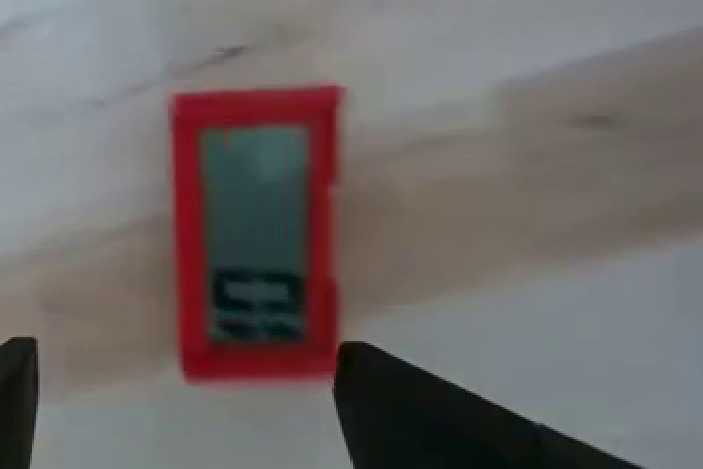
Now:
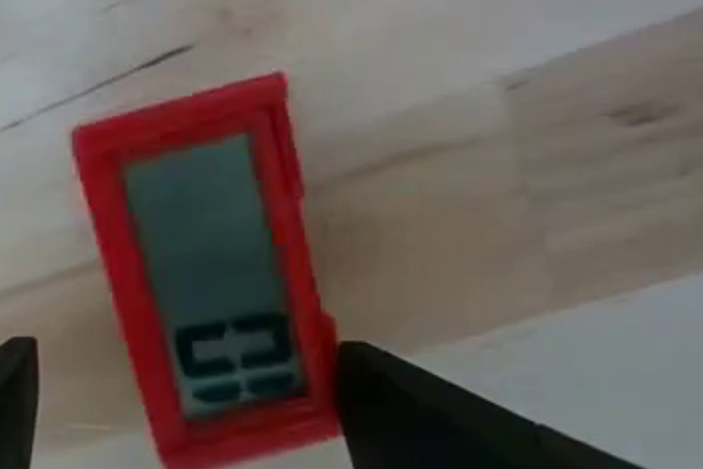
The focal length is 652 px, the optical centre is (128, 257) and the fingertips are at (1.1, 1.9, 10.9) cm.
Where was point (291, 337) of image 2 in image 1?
[304, 295]
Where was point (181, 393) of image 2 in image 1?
[209, 322]
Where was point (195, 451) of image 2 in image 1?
[212, 370]
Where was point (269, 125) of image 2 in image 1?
[324, 126]
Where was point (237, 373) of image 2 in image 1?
[256, 314]
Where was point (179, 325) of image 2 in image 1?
[219, 267]
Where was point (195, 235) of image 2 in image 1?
[245, 198]
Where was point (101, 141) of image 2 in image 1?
[185, 113]
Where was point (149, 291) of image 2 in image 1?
[204, 234]
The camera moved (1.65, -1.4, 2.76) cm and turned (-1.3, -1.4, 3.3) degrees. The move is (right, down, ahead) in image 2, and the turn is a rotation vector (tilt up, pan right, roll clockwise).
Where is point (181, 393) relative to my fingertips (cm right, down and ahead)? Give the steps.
Same point in image 1: (209, 322)
Lens distortion: small
Without the rotation = (209, 322) rotated by (1.3, 1.4, -3.3) degrees = (228, 302)
Shift in y = 302 - 393 = -91 px
Pixels from centre = 302 - 257 = 45 px
Depth = (focal length × move down - pixels from centre × move ahead) / shift = (652 × (-1.4) - 45 × 2.76) / (-91) = (-912.8 - 124.2) / (-91) = -1037 / (-91) = 11.4 cm
Right of the camera = (x - centre x) × depth / focal length = (181 - 128) × 11.4 / 652 = 0.9 cm
Down from the camera = (y - centre y) × depth / focal length = (393 - 257) × 11.4 / 652 = 2.4 cm
From the fingertips = (right, down, depth) - fingertips = (0.9, 2.4, 11.4) - (1.1, 1.9, 10.9) = (-0.2, 0.5, 0.5) cm
Would closing now pinch that exact spot? yes
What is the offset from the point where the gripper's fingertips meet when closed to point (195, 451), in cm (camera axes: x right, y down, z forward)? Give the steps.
Same point in image 1: (212, 370)
Lens distortion: small
Without the rotation = (212, 370) rotated by (1.3, 1.4, -3.3) degrees = (234, 350)
Shift in y = 350 - 451 = -101 px
Pixels from centre = 350 - 257 = 93 px
Depth = (focal length × move down - pixels from centre × move ahead) / shift = (652 × (-1.4) - 93 × 2.76) / (-101) = (-912.8 - 256.68) / (-101) = -1169.48 / (-101) = 11.6 cm
Right of the camera = (x - centre x) × depth / focal length = (195 - 128) × 11.6 / 652 = 1.2 cm
Down from the camera = (y - centre y) × depth / focal length = (451 - 257) × 11.6 / 652 = 3.5 cm
From the fingertips = (right, down, depth) - fingertips = (1.2, 3.5, 11.6) - (1.1, 1.9, 10.9) = (0.1, 1.6, 0.7) cm
Would closing now pinch that exact spot? maybe
